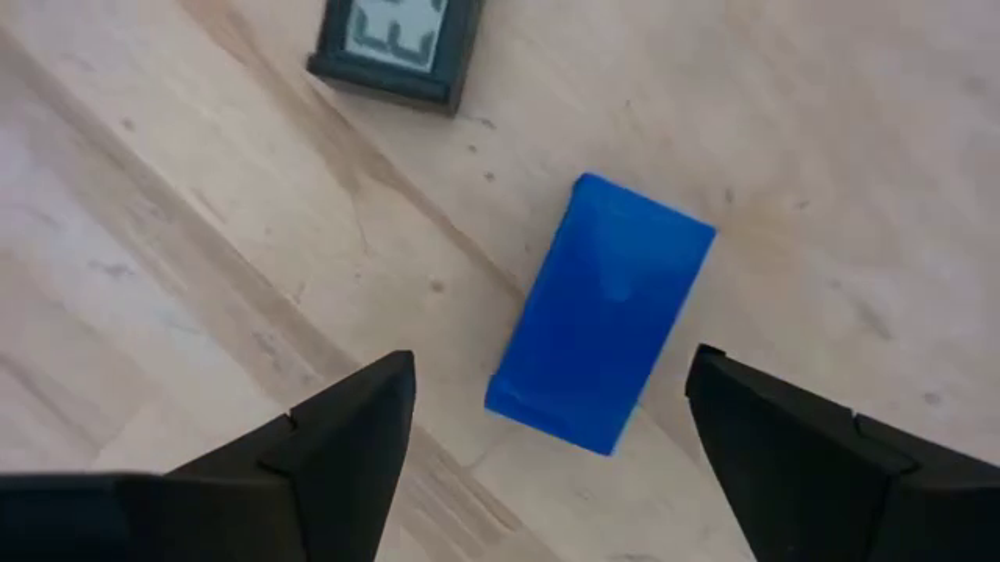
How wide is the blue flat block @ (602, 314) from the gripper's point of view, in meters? 0.036 meters
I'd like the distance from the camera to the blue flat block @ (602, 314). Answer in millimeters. 126 millimeters
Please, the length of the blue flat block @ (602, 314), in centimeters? 6.5 centimeters
